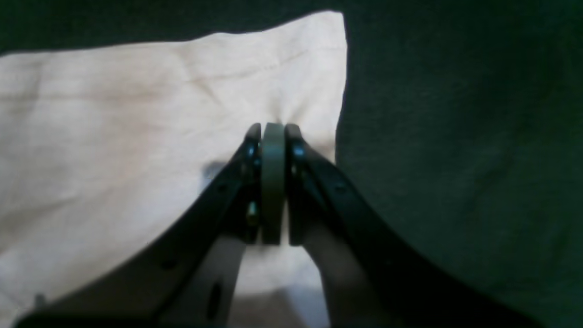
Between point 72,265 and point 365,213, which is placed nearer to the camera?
point 365,213

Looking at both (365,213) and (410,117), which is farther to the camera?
(410,117)

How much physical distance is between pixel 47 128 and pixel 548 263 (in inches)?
10.10

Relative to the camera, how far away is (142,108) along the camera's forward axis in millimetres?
121

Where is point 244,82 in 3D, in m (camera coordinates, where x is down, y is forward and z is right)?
(-0.037, 0.126, -0.022)

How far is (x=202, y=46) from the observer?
0.396ft

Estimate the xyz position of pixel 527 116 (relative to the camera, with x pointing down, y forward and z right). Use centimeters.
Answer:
(-2.4, 14.4, 11.8)

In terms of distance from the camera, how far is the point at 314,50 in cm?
12.6

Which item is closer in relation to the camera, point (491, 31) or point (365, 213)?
point (365, 213)

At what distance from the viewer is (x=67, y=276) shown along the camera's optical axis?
0.398ft

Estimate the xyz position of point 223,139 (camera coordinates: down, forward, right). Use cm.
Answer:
(-1.1, 12.7, -3.2)

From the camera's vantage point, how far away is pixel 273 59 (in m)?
0.13

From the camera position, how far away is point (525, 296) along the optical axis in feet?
0.51

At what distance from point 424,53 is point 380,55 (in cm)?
2.1

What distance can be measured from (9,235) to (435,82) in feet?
0.67

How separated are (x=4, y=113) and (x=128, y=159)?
5.4 centimetres

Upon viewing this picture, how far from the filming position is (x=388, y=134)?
0.14 meters

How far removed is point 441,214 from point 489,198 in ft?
0.09

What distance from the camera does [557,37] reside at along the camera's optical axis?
14.3cm

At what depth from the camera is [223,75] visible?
4.87 inches

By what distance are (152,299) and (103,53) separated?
11.4cm
